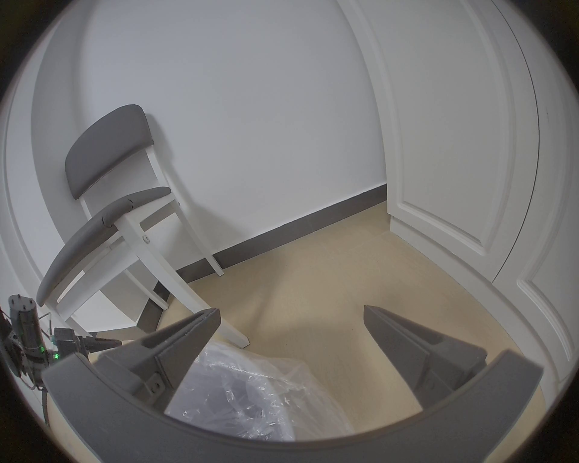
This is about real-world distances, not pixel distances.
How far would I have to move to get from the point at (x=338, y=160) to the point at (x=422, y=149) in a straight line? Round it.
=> 0.36 metres
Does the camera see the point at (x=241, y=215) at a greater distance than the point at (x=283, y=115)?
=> yes
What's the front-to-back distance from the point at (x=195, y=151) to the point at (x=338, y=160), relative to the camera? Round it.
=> 0.14 metres
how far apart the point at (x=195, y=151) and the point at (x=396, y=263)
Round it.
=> 0.77 metres
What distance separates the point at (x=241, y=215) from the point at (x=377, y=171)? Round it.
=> 0.65 metres
